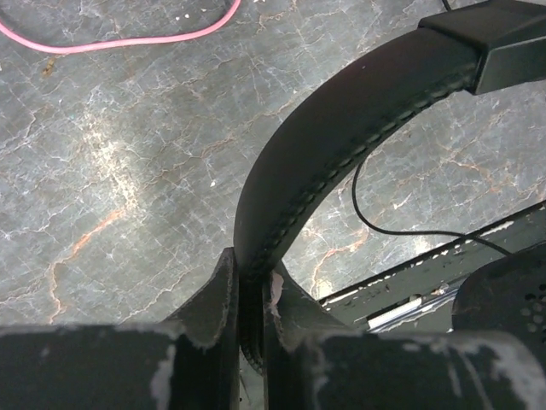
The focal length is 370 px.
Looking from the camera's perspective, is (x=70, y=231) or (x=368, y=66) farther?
(x=70, y=231)

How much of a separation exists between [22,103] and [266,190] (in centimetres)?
25.1

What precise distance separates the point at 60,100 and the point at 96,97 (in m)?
0.025

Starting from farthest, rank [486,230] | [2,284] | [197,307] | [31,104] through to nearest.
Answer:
[486,230]
[2,284]
[31,104]
[197,307]

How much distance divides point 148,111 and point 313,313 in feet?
0.811

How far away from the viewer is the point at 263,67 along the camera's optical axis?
0.302m

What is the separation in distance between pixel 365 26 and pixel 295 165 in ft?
0.907

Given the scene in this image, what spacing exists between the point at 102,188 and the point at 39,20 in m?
0.125

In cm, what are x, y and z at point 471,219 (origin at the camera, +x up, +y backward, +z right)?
(-1.6, -42.0, 22.1)

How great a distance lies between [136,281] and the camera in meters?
0.326

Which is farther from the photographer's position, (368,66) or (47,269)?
(47,269)

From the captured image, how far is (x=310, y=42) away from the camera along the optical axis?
30.6 cm

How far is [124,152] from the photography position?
28.9 centimetres

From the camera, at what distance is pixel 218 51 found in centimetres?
28.7

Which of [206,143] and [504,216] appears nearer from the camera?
[206,143]

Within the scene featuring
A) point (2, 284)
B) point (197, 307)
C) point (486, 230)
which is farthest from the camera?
point (486, 230)

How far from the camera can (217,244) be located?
0.339m

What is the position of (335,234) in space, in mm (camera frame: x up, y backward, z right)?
(-29, -373, 62)

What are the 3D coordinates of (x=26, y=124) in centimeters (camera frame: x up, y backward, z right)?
(6.0, -26.3, -18.3)

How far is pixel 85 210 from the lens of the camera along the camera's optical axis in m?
0.294

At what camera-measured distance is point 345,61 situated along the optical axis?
32.1 cm

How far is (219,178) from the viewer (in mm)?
320

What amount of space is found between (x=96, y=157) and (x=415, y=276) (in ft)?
1.146
